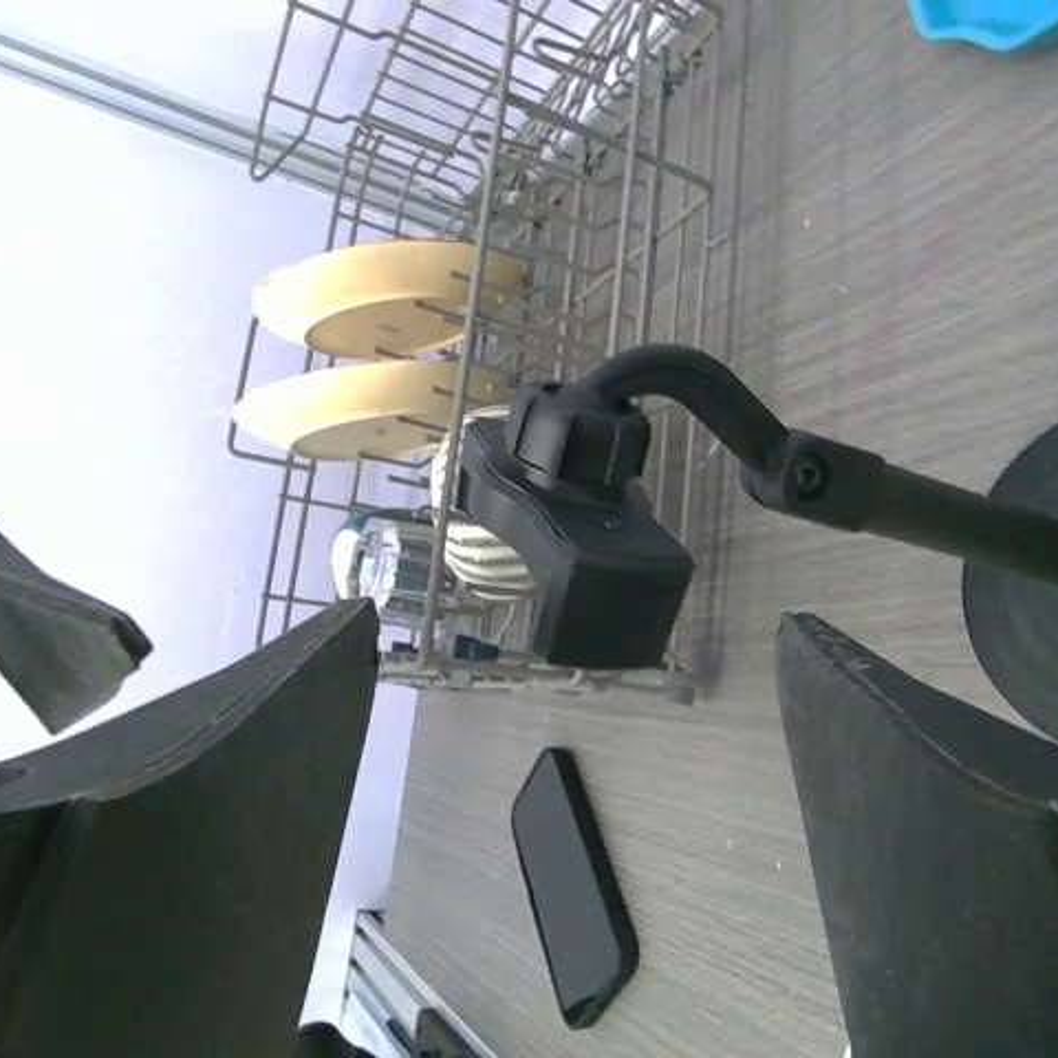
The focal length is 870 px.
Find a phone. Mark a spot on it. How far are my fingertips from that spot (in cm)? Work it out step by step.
Where the fingertips would meet: pixel (573, 632), depth: about 14.9 cm
Phone: pixel (574, 893), depth: about 48.9 cm
Ahead = object depth - fingertip depth = 48.9 - 14.9 = 34.0 cm
Right of the fingertips: about -0.6 cm
Down from the fingertips: about 19.0 cm
Total distance = sqrt(ahead^2 + right^2 + down^2) = sqrt(34.0^2 + (-0.6)^2 + 19.0^2) = 39.0 cm
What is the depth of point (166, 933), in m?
0.08
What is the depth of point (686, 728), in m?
0.45
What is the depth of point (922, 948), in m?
0.09
